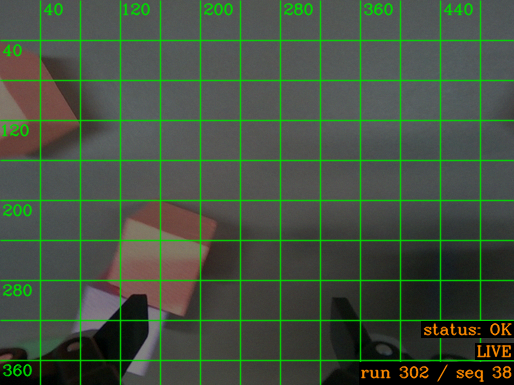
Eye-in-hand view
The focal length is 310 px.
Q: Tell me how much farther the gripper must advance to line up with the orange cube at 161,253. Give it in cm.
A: The orange cube at 161,253: 5.8 cm.
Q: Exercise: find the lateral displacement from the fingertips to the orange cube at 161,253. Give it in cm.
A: 6.0 cm left, approximately.
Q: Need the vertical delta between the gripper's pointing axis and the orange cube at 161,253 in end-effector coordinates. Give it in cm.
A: Estimate: 1.6 cm up.
